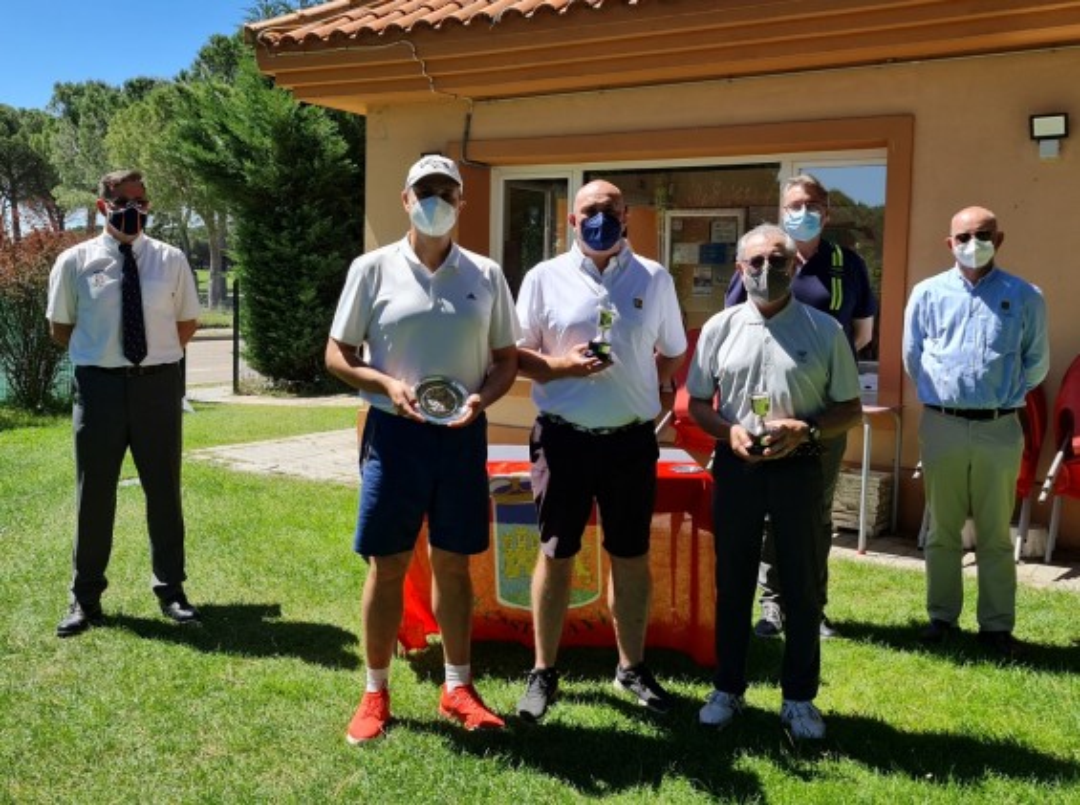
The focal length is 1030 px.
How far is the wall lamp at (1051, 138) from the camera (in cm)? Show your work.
Edges: (1047, 113), (1047, 158)
True span: about 27.3 cm
Apparent span = 158 - 113 = 45 px
Depth = focal length * true span / apparent span = 1030 * 27.3 / 45 = 624.9 cm
